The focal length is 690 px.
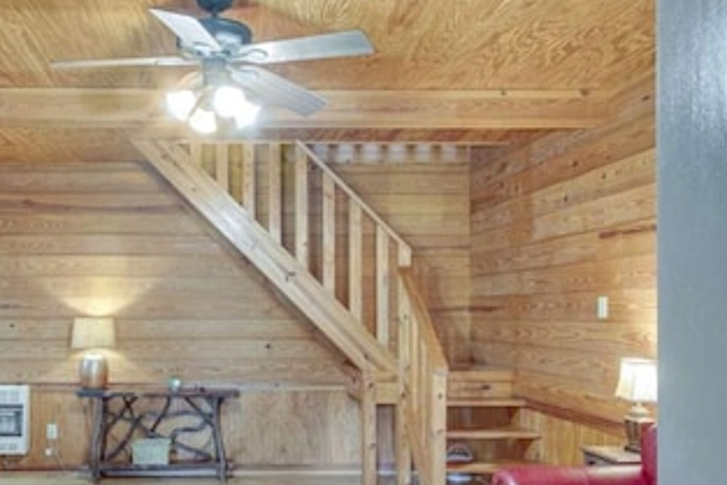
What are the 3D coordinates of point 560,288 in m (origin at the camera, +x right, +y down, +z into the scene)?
(1.21, 0.32, 4.67)

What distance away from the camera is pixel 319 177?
18.8ft

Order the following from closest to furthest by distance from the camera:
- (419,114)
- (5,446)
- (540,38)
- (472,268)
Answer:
(540,38) < (419,114) < (5,446) < (472,268)

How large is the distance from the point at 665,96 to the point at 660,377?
17.2 inches

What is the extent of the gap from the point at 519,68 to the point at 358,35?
1.47m

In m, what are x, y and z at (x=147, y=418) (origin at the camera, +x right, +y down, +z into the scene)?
(-1.76, 1.44, 5.28)

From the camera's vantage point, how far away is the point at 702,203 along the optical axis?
1.05 metres

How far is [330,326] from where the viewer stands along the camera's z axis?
5.06 meters

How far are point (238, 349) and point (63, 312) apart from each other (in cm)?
148

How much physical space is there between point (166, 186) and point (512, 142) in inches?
105

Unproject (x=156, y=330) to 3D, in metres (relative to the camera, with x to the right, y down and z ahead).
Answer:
(-1.70, 0.72, 5.41)

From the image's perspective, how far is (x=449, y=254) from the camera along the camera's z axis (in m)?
6.03

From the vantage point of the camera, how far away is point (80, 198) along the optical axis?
5.38 m

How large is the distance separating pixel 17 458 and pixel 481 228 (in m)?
4.23

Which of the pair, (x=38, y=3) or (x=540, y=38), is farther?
(x=540, y=38)

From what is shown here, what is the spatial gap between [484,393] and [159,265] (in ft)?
8.89

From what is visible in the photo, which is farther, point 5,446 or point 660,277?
point 5,446

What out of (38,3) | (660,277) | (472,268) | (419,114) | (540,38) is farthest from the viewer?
(472,268)

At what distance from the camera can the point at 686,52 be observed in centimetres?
113

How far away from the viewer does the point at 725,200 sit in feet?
3.24

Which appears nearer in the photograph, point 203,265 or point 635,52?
point 635,52

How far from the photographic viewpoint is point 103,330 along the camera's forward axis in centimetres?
501

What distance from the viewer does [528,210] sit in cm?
514
